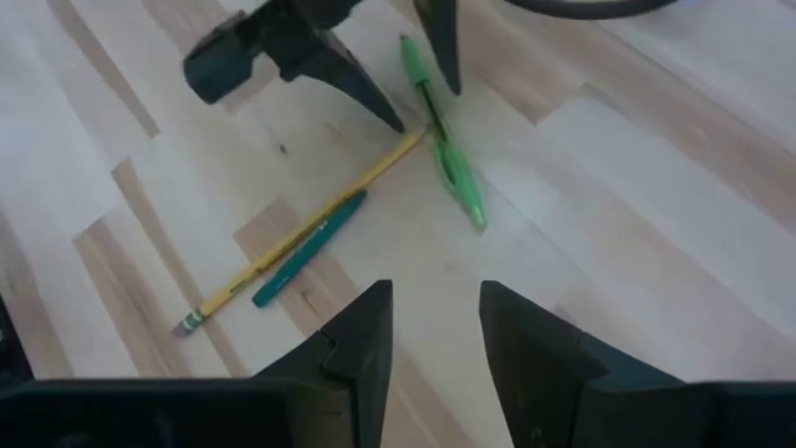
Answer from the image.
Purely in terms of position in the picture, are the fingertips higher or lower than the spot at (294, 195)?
In the picture, the fingertips appear lower than the spot at (294, 195).
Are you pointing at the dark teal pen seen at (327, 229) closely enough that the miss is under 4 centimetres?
no
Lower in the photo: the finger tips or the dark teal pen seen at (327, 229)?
The finger tips are lower in the photo.
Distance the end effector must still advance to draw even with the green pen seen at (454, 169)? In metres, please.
About 0.135 metres along the axis.
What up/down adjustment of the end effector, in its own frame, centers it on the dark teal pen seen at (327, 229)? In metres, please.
Go 0.028 metres down.
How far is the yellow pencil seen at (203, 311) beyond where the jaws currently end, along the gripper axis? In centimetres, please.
Roughly 10.5 centimetres ahead of the tips.
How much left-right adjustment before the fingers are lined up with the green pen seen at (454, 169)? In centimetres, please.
Best guess: 2.1 centimetres right.
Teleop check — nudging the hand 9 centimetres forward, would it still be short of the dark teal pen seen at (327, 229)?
yes
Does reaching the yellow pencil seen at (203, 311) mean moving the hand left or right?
Left for the yellow pencil seen at (203, 311).
